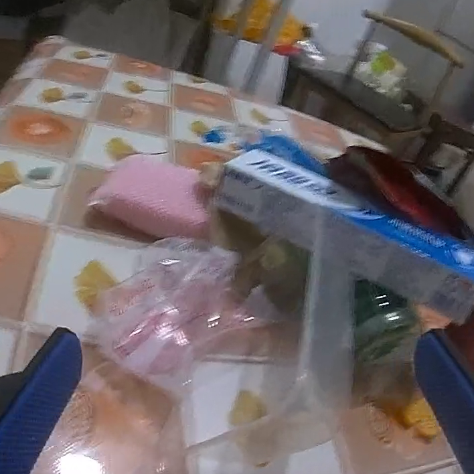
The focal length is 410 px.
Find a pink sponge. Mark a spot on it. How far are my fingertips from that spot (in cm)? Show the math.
Where the fingertips would meet: at (242, 329), depth ≈ 13.1 cm
Pink sponge: at (159, 198), depth ≈ 30.3 cm
Ahead = object depth − fingertip depth = 30.3 − 13.1 = 17.2 cm
Right of the fingertips ≈ -6.2 cm
Down from the fingertips ≈ -5.3 cm
Total distance = √(ahead² + right² + down²) = √(17.2² + (-6.2)² + (-5.3)²) = 19.0 cm
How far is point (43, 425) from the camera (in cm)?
8.0
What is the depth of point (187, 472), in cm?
18.7
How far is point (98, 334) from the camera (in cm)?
22.4
